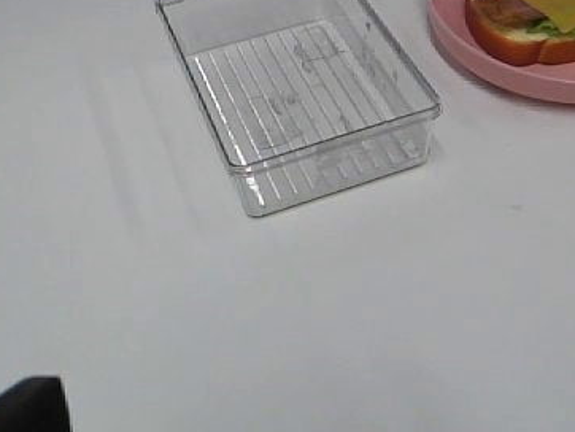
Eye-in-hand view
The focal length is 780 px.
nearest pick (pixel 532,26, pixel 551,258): Pixel 551,258.
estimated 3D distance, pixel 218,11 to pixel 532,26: 22.4 cm.
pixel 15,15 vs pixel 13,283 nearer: Pixel 13,283.
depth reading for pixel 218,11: 57.5 cm.
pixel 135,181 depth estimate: 50.6 cm.
